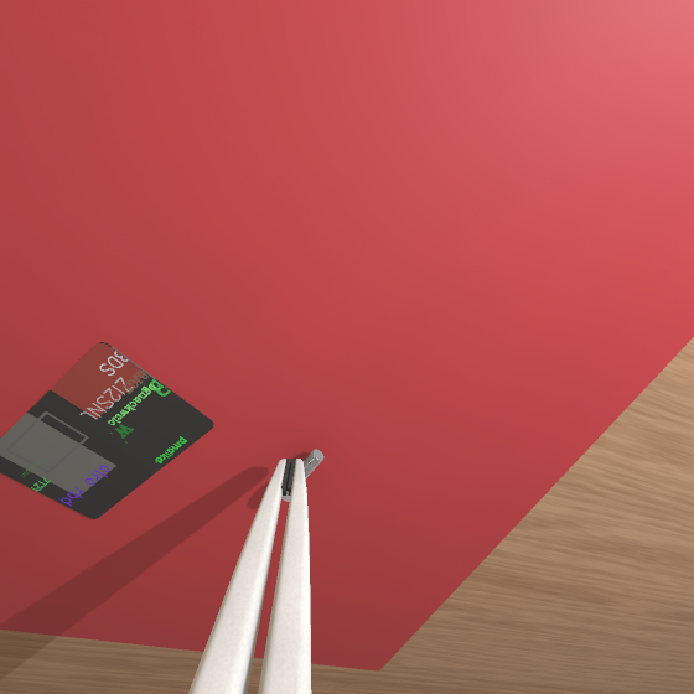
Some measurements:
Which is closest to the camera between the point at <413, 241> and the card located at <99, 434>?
point at <413, 241>

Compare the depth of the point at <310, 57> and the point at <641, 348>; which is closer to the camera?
point at <310, 57>

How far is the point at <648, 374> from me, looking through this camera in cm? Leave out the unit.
15.7

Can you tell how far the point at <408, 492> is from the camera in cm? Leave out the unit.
18.1

